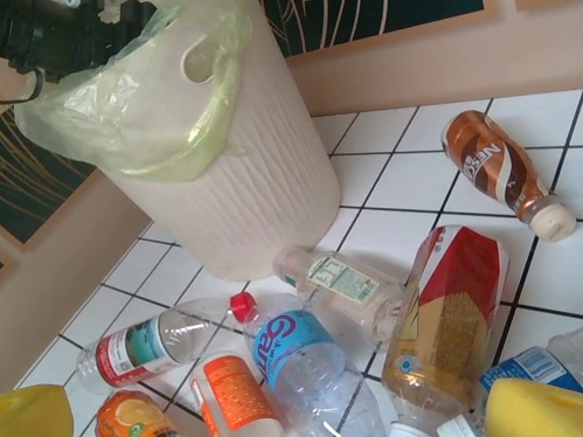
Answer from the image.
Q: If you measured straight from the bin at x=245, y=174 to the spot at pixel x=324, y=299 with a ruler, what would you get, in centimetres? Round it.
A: 15 centimetres.
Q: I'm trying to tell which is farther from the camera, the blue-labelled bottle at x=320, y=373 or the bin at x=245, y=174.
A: The bin.
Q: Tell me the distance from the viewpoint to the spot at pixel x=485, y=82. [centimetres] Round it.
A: 60 centimetres.
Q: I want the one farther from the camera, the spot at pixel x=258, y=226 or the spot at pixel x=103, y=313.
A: The spot at pixel x=103, y=313.
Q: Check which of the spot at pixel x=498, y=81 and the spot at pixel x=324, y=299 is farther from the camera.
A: The spot at pixel x=498, y=81.
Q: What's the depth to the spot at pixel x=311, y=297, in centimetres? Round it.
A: 46 centimetres.
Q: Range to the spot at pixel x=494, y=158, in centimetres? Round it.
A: 45 centimetres.
